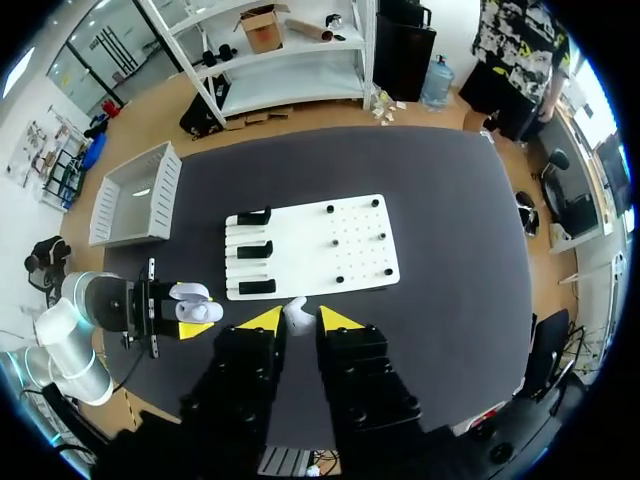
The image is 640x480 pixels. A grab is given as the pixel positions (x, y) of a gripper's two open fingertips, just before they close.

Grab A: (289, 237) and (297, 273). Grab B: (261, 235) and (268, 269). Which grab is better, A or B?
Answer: B

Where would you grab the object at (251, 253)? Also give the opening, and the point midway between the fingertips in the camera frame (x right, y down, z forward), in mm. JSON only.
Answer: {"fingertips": [[258, 241], [259, 265]], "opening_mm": 42, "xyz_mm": [-83, 34, 354]}

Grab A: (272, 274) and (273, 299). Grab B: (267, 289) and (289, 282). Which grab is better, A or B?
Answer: A

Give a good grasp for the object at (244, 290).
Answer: [[261, 275], [263, 300]]

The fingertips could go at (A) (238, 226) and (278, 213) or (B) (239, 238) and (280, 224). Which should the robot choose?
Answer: A

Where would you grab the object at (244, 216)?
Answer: [[257, 209], [257, 231]]

